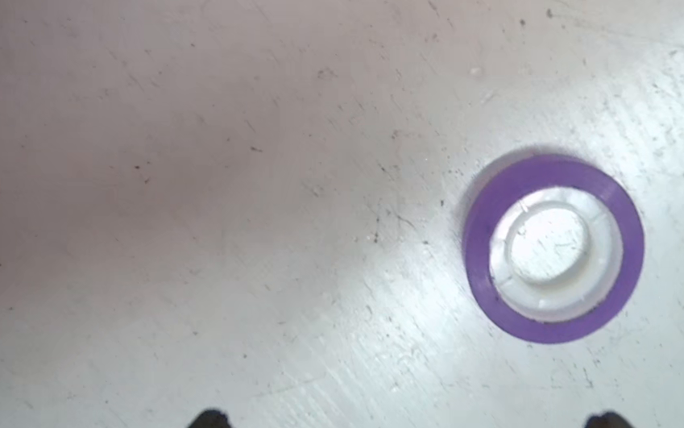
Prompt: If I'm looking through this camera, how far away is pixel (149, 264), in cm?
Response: Pixel (149, 264) sits about 17.2 cm away.

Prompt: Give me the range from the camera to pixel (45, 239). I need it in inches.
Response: I'd say 6.8 in.

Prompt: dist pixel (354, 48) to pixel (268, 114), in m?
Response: About 0.030 m, straight-line.

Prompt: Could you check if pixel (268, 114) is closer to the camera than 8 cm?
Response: no

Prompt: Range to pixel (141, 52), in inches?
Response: Pixel (141, 52) sits about 6.0 in away.

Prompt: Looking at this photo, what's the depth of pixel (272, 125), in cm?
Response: Approximately 15.7 cm.

